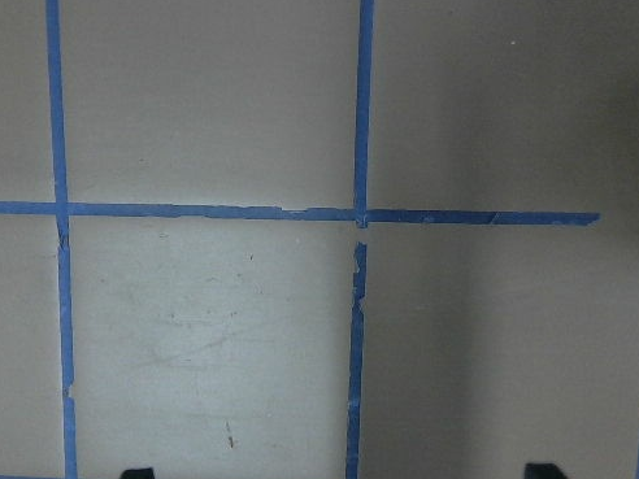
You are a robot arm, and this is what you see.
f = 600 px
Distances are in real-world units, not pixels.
The spot at (311, 461) and the spot at (179, 205) sit about 24 cm from each other.
The spot at (179, 205) sits 47 cm from the camera.
The straight-line distance between the spot at (82, 129) and the spot at (308, 462) is 33 cm.
The distance between the lens and the spot at (75, 77) is 46 cm.
